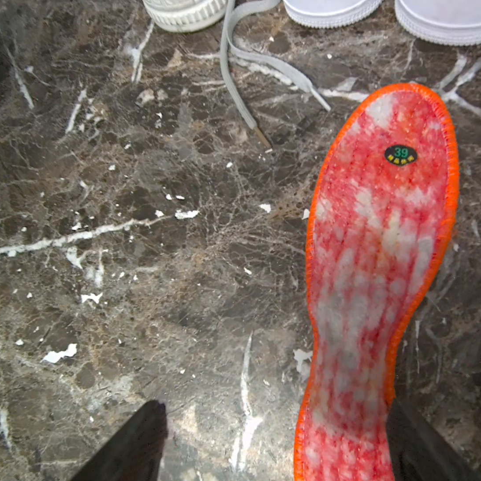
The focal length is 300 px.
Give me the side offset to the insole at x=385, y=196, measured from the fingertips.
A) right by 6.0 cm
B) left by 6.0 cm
A
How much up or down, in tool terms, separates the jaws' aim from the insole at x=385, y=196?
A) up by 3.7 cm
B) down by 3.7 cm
A
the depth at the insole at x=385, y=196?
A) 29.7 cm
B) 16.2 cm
B
